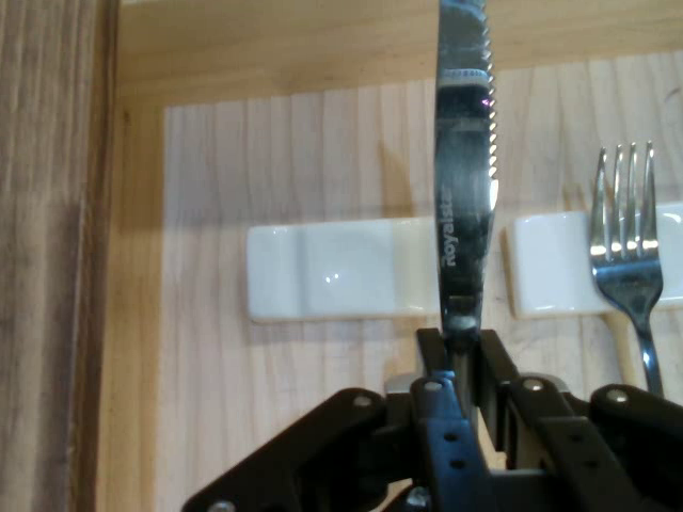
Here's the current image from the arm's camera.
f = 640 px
> At which pixel can you see the knife, and how far away, in inches?
(466, 171), 6 in
> Please report the distance between the lens and pixel (201, 153). (Unit: inches) No need to be exact. Just the number.
13
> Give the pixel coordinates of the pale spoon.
not found
> What distance is the fork located at (626, 251) from the camera at? (Unit: inches) No need to be exact. Just the number.
10
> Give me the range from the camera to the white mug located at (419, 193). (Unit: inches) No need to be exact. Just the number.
not in this picture
